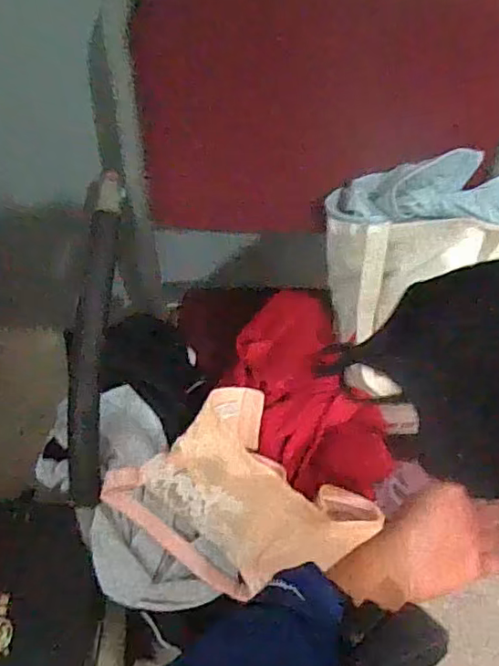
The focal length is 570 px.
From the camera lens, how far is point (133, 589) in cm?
62.1

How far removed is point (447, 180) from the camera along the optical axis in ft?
2.113

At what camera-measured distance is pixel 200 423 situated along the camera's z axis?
636 millimetres

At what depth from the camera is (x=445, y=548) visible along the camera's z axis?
440mm

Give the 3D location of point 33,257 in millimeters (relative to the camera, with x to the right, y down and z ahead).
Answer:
(-409, -142, 1089)

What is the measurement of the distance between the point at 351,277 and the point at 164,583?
1.343 feet

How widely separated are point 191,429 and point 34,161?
0.678 m

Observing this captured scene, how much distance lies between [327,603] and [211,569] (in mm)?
305

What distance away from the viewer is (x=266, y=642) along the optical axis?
0.340 meters

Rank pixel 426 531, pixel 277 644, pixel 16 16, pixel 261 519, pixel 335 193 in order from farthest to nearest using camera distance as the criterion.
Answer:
pixel 16 16
pixel 335 193
pixel 261 519
pixel 426 531
pixel 277 644

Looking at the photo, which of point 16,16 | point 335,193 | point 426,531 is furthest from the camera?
point 16,16

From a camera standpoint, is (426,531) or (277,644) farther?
(426,531)

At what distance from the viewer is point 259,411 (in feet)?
2.113

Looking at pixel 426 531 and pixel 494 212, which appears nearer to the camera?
pixel 426 531

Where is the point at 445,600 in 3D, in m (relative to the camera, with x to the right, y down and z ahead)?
(0.375, 0.512, 1.087)

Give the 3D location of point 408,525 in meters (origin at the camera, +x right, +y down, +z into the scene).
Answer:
(0.120, 0.145, 0.429)

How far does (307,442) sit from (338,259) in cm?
22.5

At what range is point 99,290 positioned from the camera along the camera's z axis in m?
0.643

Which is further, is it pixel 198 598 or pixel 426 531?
pixel 198 598

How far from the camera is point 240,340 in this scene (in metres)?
0.685

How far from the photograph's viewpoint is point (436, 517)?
43.6cm

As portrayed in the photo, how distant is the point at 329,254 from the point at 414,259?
4.38 inches

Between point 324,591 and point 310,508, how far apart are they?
0.746 feet
